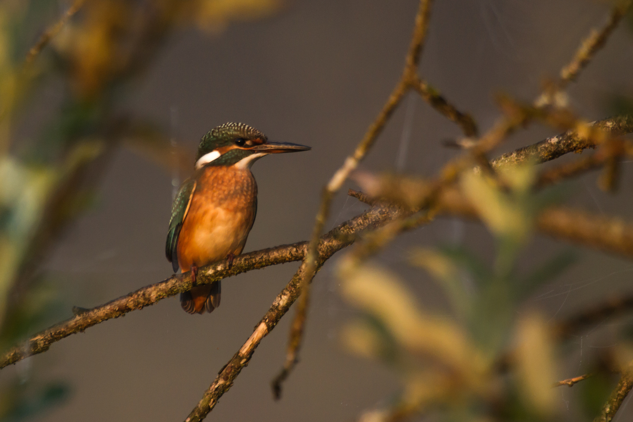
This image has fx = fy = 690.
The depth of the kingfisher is 43.4cm.
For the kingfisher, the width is 5.2cm.
